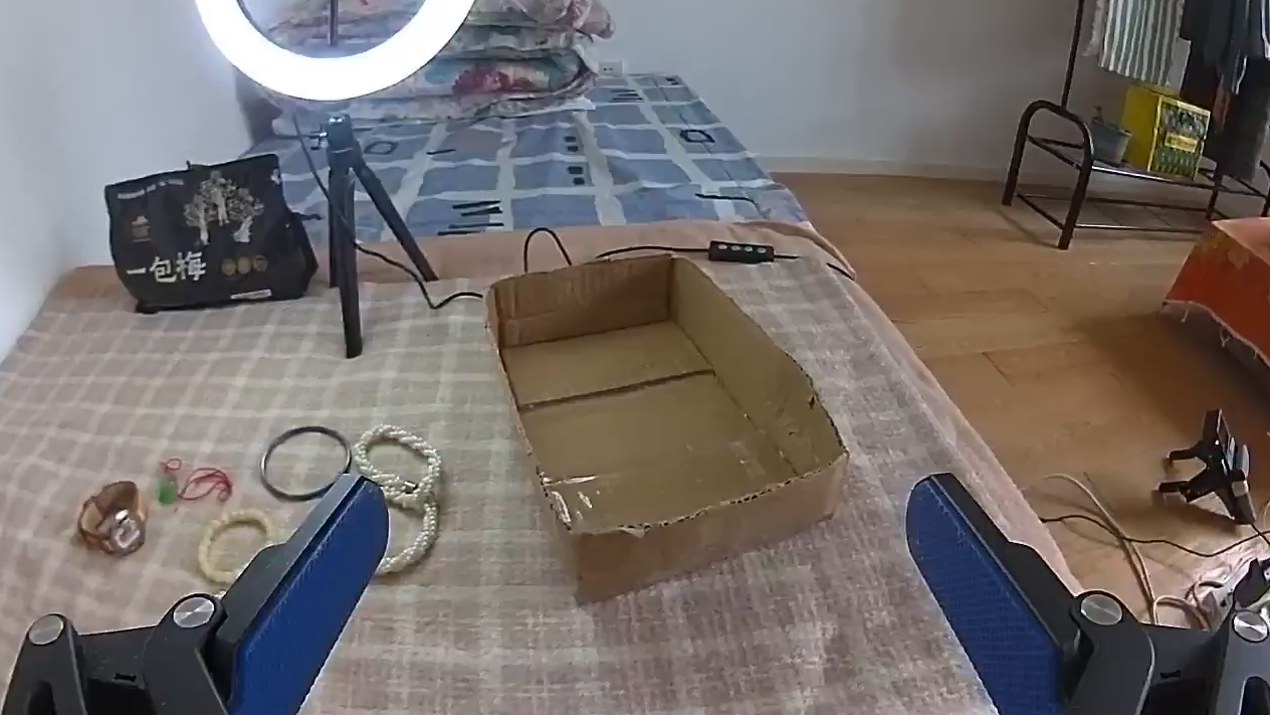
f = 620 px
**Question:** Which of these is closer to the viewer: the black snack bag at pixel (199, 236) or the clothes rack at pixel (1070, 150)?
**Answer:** the black snack bag

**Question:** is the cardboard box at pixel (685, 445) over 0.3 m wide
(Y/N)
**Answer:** N

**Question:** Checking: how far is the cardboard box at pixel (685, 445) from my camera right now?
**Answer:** 0.406 m

